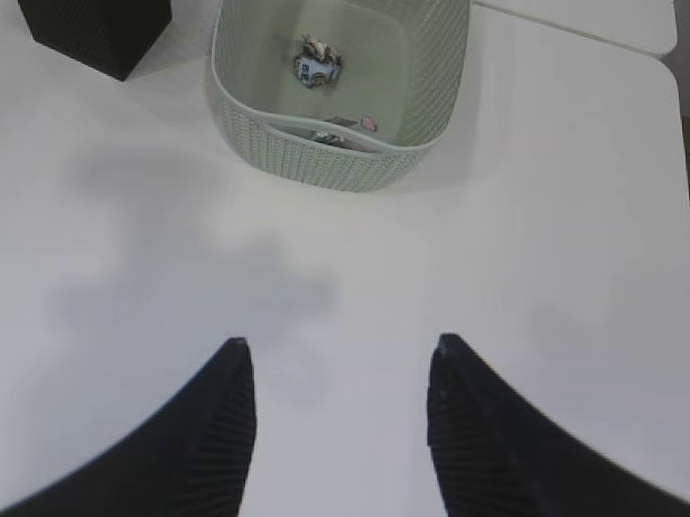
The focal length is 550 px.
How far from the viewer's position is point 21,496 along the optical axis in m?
0.301

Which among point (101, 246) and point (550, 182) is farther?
point (550, 182)

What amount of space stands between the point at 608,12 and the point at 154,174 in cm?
44.3

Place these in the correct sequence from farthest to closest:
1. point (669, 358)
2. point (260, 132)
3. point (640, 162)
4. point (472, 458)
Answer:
1. point (640, 162)
2. point (669, 358)
3. point (260, 132)
4. point (472, 458)

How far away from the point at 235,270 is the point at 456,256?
0.517 ft

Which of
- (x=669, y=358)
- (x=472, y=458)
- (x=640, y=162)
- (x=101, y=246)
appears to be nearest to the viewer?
(x=472, y=458)

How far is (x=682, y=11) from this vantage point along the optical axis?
3.746 ft

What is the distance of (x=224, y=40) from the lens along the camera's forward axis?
337mm

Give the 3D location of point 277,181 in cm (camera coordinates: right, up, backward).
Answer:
(-4.9, 5.5, -39.2)

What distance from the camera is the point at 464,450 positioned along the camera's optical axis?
0.096 metres

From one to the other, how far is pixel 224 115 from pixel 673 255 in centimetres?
35.9

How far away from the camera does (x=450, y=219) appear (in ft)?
1.345

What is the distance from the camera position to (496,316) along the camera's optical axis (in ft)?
1.281

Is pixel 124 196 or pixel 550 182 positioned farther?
pixel 550 182

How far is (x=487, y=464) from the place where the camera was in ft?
0.274

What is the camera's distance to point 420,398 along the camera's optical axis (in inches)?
14.18

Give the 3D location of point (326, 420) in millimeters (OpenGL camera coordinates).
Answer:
(-11, -100, -345)

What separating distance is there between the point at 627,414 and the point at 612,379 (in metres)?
0.024

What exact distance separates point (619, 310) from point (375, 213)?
7.67 inches

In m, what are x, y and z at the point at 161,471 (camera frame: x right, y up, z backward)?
(-0.023, -0.027, -0.072)

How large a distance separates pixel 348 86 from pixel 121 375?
0.871 feet

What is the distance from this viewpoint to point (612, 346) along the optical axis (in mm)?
400

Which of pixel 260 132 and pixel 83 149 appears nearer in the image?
pixel 260 132
